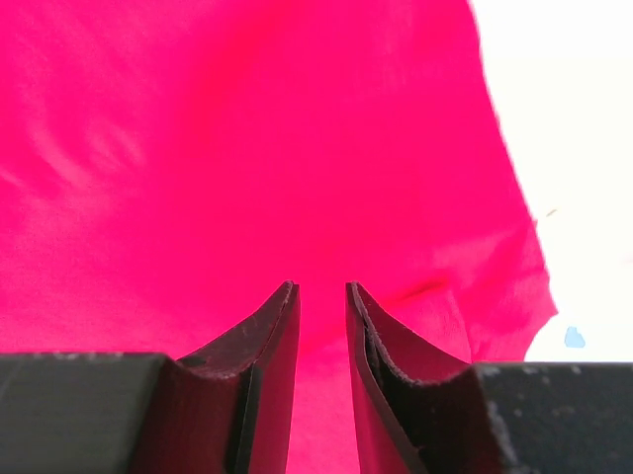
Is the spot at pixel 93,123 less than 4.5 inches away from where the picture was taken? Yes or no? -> No
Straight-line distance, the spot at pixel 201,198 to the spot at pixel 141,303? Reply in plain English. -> That's roughly 2.3 inches.
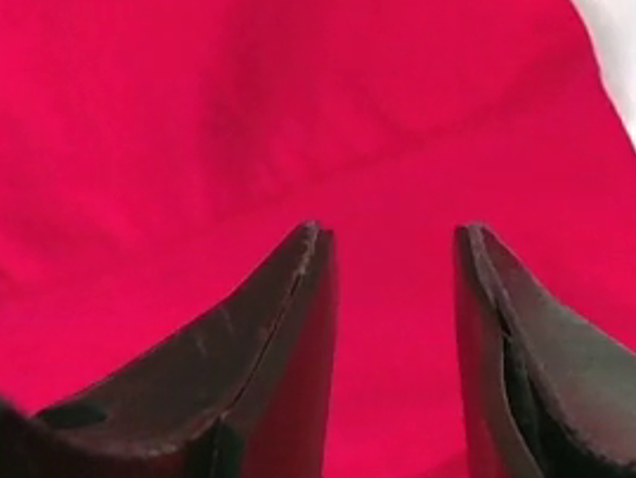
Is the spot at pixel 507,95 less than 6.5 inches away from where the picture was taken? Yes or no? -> No
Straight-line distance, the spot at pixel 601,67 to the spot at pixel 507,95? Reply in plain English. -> That's roughly 1.0 inches.
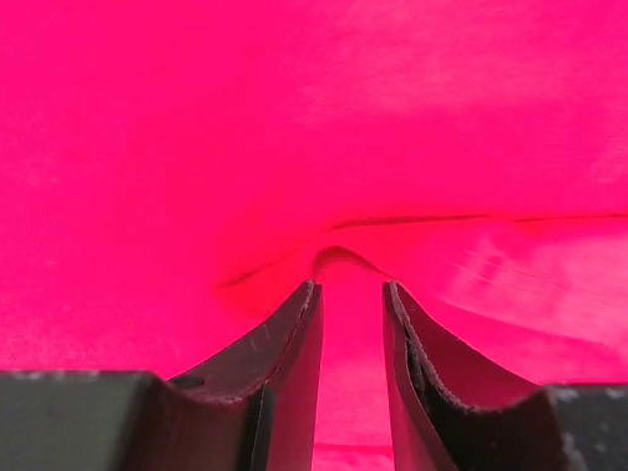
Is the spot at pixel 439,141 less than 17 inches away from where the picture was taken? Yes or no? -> Yes
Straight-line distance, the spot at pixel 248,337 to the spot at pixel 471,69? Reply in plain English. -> That's roughly 5.1 inches.
